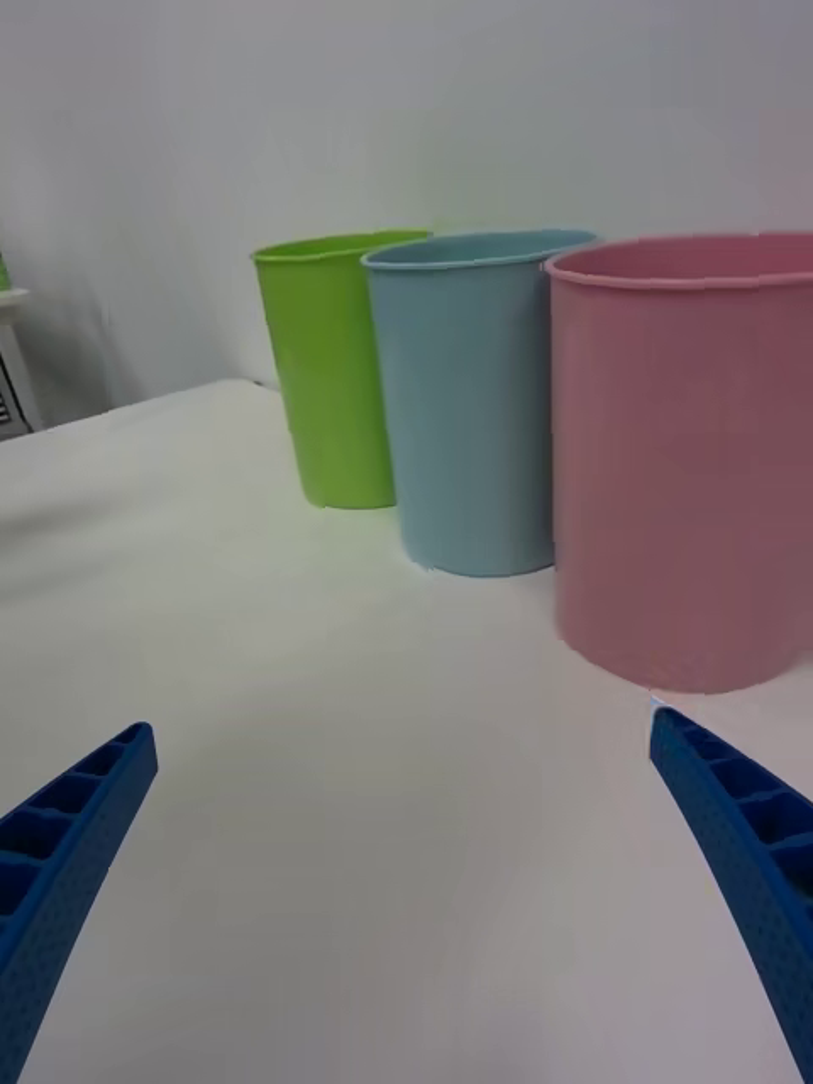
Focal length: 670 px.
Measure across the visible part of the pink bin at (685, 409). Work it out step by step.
Actual size ≈ 26.5 cm
Opposite edges: (680, 237), (680, 690)
Apparent size = 690 - 237 = 453 px
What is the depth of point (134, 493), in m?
0.710
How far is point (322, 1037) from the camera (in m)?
0.242
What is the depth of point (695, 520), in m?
0.323
